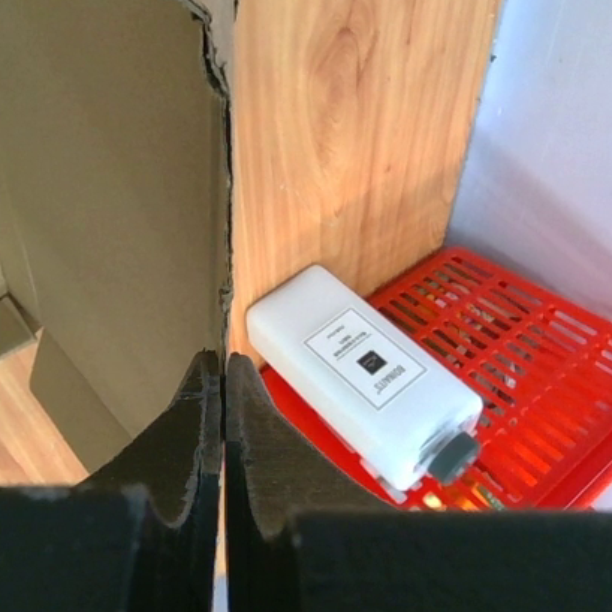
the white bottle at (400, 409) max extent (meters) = 0.176
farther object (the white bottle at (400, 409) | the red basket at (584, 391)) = red basket
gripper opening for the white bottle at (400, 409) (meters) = 0.080
